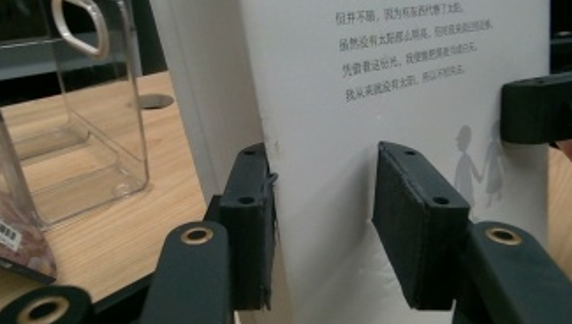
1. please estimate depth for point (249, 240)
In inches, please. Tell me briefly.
Along the camera's viewing axis, point (249, 240) is 2.8 in out.
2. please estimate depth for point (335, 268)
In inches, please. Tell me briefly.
Along the camera's viewing axis, point (335, 268) is 3.6 in out.
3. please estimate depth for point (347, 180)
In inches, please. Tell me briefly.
Along the camera's viewing axis, point (347, 180) is 3.6 in out.
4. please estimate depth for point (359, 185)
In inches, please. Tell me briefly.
Along the camera's viewing axis, point (359, 185) is 3.7 in out.
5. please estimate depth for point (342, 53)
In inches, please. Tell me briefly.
Along the camera's viewing axis, point (342, 53) is 3.4 in out.
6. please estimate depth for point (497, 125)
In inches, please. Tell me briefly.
Along the camera's viewing axis, point (497, 125) is 5.5 in out.
